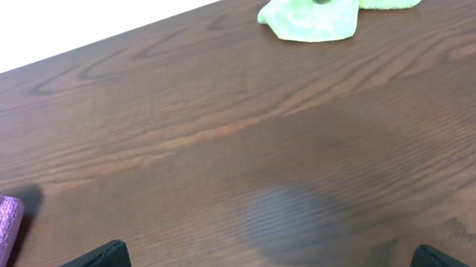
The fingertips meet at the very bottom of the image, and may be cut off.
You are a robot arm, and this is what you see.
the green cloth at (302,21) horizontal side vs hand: right
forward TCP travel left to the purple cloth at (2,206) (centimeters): 19
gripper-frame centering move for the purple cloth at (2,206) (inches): 11 to the left / 4 down
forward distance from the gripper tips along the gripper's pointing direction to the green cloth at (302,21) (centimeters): 42
